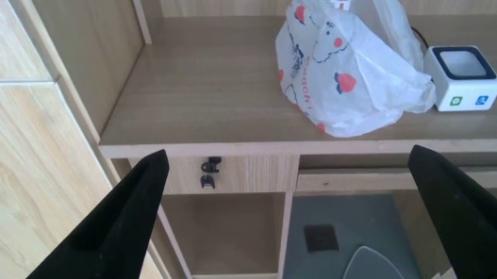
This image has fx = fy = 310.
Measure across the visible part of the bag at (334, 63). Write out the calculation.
True size ≈ 24.1 cm
Endpoints: (280, 82), (413, 36)
Size in pixels = √((413 - 280)² + (82 - 36)²) = 141 px
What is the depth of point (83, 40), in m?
0.442
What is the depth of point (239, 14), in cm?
75.1
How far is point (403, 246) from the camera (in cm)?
108.8
